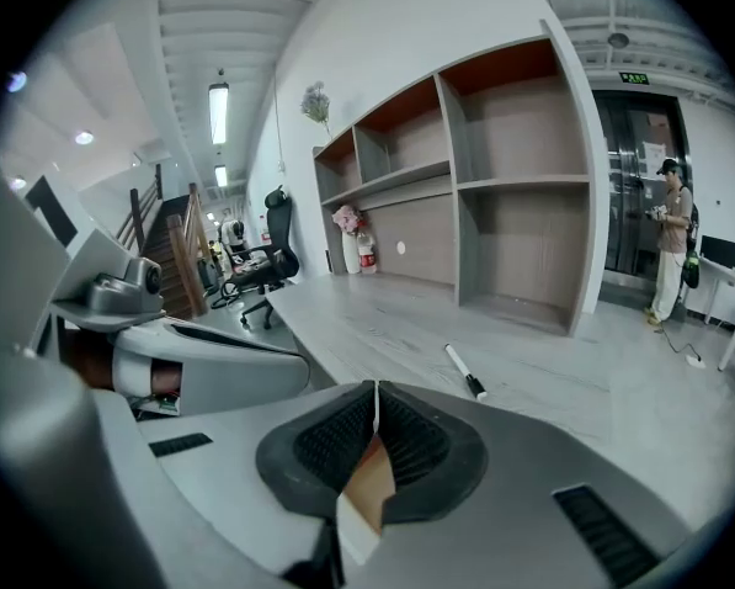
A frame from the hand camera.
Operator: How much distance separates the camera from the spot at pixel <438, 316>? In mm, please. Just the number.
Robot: 393
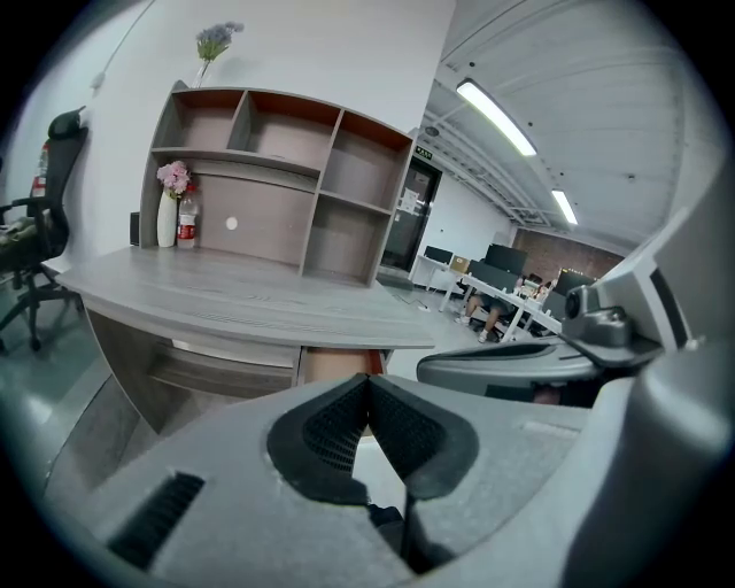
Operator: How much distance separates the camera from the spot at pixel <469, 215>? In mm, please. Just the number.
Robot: 3678
